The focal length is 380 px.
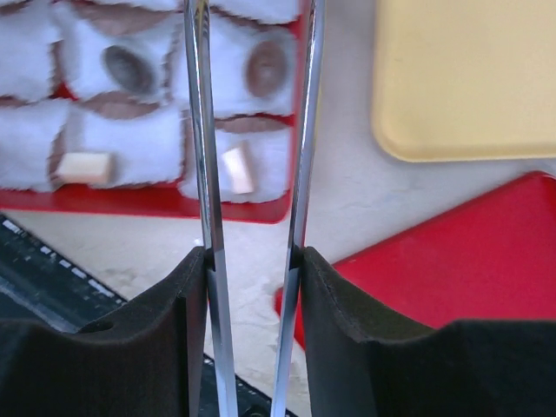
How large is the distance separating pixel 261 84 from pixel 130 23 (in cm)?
9.6

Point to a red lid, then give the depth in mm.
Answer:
[474,252], 323 mm

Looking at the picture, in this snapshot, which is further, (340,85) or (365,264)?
(365,264)

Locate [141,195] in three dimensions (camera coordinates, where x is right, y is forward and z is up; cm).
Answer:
(-10.6, 28.6, 1.0)

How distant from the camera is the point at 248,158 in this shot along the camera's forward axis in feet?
0.912

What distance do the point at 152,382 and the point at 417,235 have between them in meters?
0.291

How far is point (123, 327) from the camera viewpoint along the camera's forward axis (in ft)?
0.229

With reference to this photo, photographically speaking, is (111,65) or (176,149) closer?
(111,65)

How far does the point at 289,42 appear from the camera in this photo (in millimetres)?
247

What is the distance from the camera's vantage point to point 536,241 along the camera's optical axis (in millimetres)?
320

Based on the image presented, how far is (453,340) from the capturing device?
1.45 inches

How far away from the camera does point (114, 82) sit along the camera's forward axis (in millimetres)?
260

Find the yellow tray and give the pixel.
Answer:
[492, 78]

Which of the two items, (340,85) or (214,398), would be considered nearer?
(340,85)

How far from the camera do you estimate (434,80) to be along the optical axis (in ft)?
0.893

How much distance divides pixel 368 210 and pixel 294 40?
0.471 ft

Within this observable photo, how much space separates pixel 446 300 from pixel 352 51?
0.227 meters

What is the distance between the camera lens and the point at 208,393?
1.262 feet

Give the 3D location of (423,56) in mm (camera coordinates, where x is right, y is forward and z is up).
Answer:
(100, 267, 105)
